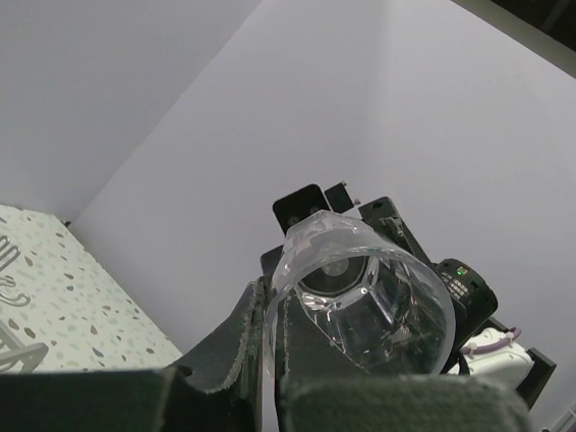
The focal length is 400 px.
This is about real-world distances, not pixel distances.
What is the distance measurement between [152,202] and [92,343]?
38.8cm

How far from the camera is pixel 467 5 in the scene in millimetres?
2239

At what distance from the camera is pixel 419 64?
0.84 metres

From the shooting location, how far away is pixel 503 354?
1.410 ft

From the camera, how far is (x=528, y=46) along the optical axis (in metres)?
2.13

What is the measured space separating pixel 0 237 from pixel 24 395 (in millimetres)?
801

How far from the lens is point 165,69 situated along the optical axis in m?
0.87

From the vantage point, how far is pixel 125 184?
3.126ft

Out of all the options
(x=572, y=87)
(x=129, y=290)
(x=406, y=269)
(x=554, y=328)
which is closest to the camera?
(x=406, y=269)

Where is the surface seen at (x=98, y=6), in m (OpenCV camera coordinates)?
(-0.312, -0.344, 0.661)

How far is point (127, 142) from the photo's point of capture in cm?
92.5

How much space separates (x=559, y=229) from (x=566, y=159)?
13.7 cm

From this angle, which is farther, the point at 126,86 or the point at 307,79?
the point at 307,79

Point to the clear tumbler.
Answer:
(363, 303)

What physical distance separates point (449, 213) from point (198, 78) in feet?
2.12

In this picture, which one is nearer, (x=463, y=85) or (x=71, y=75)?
(x=71, y=75)

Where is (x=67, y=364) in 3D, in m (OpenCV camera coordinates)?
(-0.304, 0.204, 0.545)

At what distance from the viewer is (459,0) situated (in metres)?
2.25
